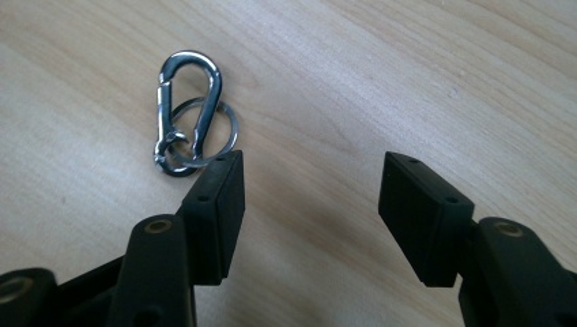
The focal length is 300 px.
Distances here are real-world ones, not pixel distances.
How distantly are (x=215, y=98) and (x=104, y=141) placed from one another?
49 mm

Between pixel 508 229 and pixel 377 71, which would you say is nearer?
pixel 508 229

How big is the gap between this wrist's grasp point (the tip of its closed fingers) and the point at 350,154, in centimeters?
2.4

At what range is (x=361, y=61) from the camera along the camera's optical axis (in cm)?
12.8

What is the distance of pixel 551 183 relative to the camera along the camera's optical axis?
129mm

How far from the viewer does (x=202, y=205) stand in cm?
6.7

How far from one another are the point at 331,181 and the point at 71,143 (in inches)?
4.21

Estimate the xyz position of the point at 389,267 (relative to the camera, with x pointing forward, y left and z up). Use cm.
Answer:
(12.2, -4.2, -4.3)

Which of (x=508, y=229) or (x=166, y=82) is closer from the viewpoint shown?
(x=508, y=229)

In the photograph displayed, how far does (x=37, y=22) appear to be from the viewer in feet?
0.399

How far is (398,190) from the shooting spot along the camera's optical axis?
0.087 m

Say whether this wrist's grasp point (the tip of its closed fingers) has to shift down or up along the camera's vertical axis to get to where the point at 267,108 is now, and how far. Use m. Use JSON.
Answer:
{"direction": "up", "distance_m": 0.030}

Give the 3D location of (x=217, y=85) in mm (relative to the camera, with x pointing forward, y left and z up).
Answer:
(118, 28, 31)

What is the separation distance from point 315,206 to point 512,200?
87 mm

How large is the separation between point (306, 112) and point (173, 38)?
0.064 m

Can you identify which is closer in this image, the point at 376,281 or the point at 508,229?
the point at 508,229

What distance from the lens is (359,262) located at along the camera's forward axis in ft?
0.399

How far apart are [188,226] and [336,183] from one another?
7.1 centimetres

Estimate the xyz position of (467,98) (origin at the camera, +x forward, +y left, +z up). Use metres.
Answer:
(0.130, -0.079, 0.028)

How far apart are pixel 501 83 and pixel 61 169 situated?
0.191 metres

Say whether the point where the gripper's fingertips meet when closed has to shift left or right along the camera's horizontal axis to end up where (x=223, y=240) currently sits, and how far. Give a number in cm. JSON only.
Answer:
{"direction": "left", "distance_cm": 2.4}

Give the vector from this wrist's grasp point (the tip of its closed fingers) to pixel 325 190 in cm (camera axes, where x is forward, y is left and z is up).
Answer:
(1.1, -0.7, -0.5)

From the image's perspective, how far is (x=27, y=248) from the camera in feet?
0.377

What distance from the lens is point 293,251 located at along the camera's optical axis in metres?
0.121

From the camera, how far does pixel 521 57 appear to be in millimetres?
133
